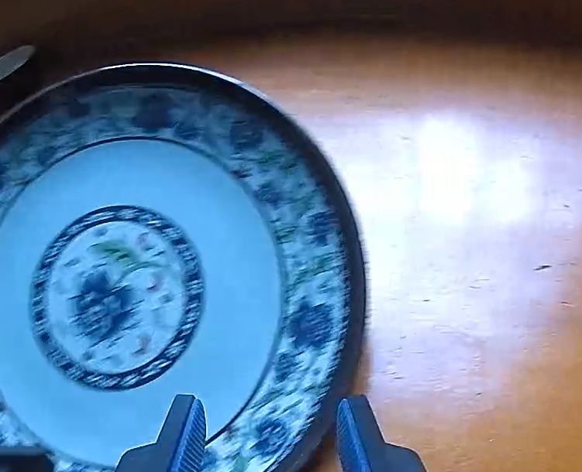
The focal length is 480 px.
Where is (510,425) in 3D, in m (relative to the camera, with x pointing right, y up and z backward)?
(0.077, -0.064, -0.144)

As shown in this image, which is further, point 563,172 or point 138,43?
point 138,43

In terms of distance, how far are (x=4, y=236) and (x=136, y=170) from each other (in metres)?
0.061

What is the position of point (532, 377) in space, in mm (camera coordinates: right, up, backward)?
(88, -49, -151)

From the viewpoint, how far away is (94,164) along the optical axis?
0.179 m

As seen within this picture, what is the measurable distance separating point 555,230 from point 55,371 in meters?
0.209

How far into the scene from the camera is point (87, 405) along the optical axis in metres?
0.152

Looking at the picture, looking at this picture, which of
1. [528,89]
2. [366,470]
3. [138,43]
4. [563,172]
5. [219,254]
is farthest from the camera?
[138,43]

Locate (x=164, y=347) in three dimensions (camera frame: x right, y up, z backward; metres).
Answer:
(-0.044, -0.039, -0.160)

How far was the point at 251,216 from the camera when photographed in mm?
173

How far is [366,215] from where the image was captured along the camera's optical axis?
20.6 centimetres

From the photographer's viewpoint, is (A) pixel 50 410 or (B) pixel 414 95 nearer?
(A) pixel 50 410

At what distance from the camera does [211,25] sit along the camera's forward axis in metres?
0.323

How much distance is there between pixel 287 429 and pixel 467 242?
0.344 feet

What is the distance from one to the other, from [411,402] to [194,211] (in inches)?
4.09

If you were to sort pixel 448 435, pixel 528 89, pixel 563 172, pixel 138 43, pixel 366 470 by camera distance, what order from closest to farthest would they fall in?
pixel 366 470, pixel 448 435, pixel 563 172, pixel 528 89, pixel 138 43

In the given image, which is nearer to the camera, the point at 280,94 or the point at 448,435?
the point at 448,435

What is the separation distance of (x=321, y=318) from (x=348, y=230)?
31 millimetres

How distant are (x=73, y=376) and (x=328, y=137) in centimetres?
16.3

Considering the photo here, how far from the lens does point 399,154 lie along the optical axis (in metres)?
0.223

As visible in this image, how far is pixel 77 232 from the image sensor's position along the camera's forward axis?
0.562 ft

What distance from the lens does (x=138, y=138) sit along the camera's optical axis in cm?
18.1

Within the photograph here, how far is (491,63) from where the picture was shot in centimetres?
25.4
